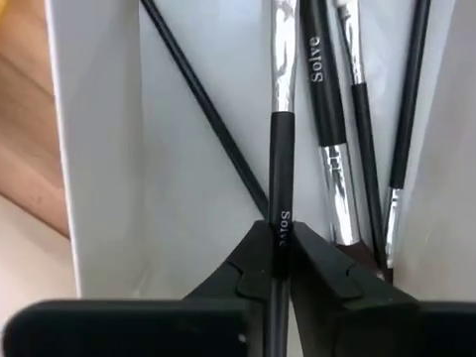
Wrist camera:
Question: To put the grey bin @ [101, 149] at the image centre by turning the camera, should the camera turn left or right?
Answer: left

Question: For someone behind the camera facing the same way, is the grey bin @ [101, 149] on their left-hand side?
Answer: yes

